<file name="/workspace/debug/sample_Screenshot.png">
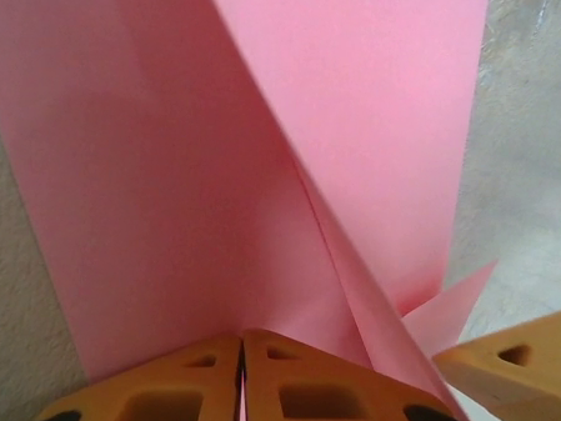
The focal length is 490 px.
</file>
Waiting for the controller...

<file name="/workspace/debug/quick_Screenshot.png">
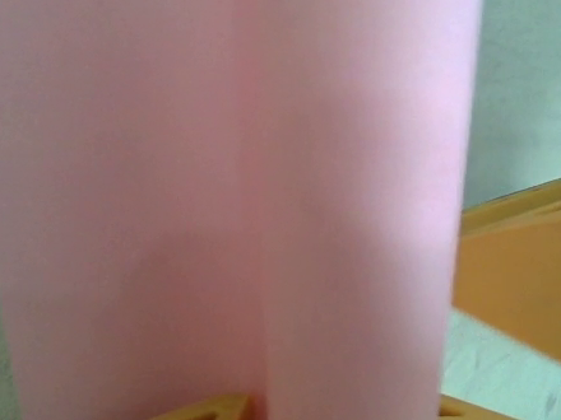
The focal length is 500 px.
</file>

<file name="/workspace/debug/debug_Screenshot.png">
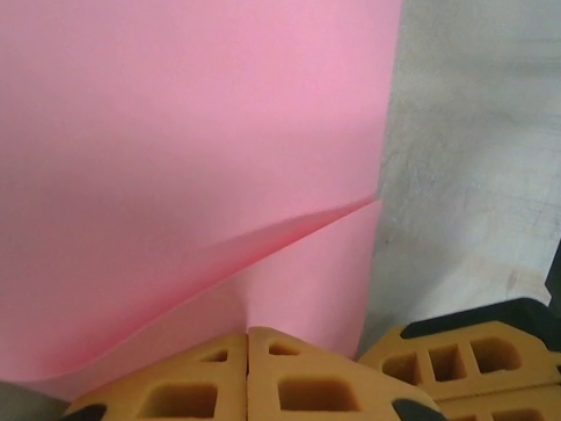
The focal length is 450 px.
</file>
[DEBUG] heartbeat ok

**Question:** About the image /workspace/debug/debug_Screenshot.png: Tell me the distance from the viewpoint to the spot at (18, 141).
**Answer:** 0.053 meters.

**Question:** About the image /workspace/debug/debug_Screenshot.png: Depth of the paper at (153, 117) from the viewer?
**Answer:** 0.067 meters.

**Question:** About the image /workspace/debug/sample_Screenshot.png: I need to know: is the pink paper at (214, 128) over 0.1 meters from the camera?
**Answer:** No.

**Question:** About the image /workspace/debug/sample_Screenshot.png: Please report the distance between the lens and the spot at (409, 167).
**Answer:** 0.111 meters.

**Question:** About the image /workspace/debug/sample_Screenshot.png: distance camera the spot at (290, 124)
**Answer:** 0.079 meters.

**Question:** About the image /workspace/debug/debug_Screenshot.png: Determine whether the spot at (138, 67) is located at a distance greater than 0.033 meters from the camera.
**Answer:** Yes.

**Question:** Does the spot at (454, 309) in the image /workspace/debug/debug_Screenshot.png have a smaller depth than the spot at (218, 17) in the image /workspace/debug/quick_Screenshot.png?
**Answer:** No.

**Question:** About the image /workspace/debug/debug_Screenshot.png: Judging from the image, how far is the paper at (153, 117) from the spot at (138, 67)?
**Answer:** 0.008 meters.

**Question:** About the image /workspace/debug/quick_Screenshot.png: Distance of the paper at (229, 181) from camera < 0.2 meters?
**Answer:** Yes.

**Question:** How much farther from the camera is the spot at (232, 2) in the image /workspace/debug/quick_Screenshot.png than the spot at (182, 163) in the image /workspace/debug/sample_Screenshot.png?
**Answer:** 0.022 meters.

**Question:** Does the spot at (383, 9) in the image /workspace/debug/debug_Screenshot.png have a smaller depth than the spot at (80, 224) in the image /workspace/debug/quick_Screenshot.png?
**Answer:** No.

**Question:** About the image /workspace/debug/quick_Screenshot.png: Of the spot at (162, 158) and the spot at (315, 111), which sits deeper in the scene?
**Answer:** The spot at (162, 158).

